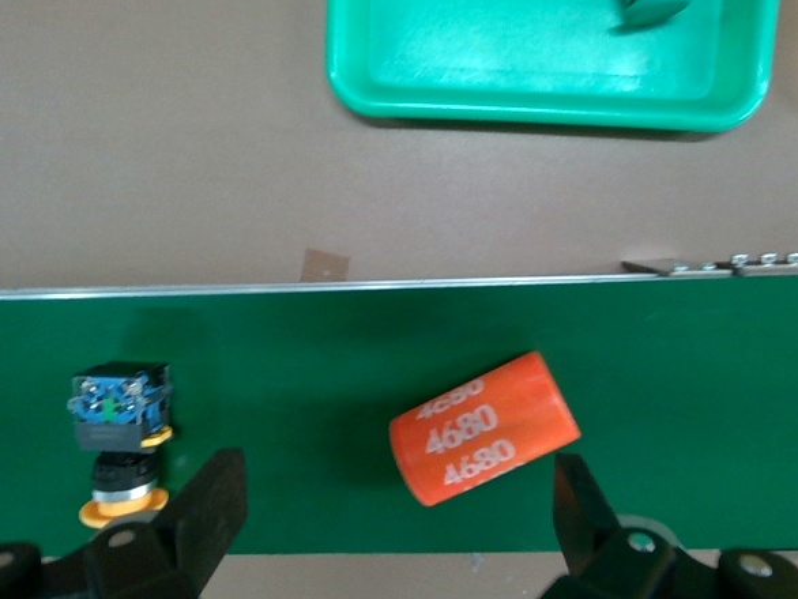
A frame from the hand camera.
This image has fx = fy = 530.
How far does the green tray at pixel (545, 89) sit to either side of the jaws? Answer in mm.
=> right: 77 mm
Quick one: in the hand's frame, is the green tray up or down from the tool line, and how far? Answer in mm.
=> up: 154 mm
